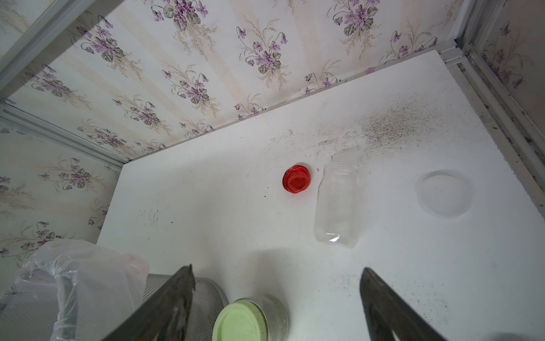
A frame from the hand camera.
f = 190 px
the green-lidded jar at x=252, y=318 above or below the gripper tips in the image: below
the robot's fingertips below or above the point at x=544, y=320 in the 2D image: above
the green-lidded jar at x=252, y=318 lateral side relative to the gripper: left
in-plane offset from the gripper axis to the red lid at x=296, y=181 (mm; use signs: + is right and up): [47, -132]
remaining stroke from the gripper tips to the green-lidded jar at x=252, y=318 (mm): 89
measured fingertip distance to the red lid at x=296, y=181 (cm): 34.9
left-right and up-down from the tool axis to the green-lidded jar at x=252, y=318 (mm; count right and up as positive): [-32, -206]
